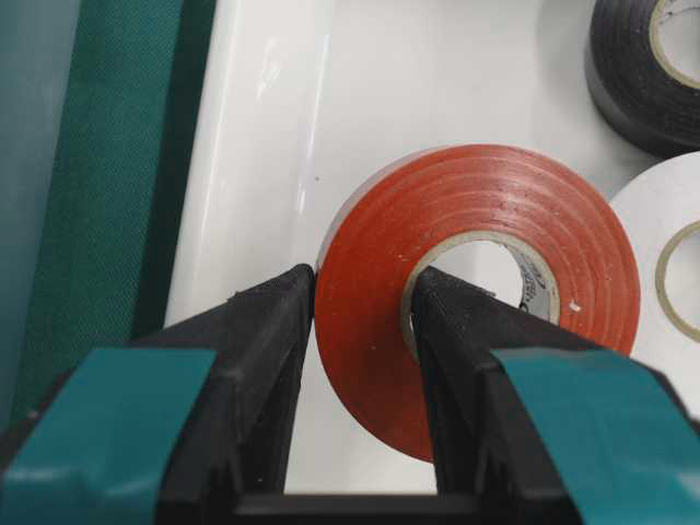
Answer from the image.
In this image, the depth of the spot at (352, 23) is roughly 241 millimetres.
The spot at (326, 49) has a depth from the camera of 243 millimetres.
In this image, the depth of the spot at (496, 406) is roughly 75 millimetres.
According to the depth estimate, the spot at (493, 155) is 133 millimetres from the camera.
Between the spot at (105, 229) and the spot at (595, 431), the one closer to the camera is the spot at (595, 431).
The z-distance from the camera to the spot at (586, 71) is 218 millimetres.
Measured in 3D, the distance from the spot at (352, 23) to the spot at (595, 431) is 200 millimetres.
